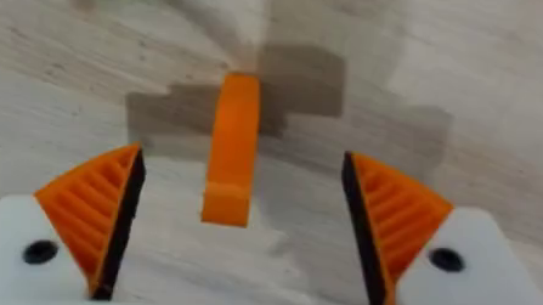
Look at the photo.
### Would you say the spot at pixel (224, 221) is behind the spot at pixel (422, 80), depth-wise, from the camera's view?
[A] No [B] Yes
[A] No

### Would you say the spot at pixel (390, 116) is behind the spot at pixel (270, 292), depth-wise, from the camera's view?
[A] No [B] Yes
[A] No

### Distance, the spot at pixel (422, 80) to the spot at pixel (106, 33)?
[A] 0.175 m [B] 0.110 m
[A] 0.175 m

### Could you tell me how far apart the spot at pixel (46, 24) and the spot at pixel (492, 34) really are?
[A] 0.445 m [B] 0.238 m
[B] 0.238 m

